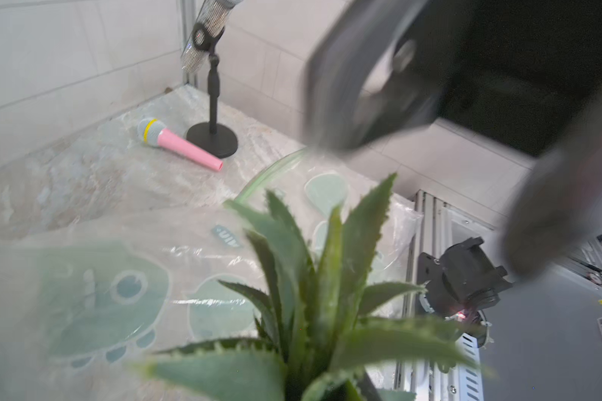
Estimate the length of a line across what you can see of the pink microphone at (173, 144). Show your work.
Physical size ~ 16.8 cm
Edges: (139, 123), (212, 169)
Apparent size = sqrt((212 - 139)**2 + (169 - 123)**2) = 86 px
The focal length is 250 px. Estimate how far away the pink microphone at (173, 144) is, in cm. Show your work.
Distance from the camera = focal length * physical size / apparent size = 250 * 16.8 / 86 = 48.8 cm
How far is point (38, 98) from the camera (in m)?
0.44
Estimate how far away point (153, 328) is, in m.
0.33
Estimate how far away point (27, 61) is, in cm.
40.5
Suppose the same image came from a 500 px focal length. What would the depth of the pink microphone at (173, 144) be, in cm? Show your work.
Distance from the camera = focal length * physical size / apparent size = 500 * 16.8 / 86 = 97.7 cm
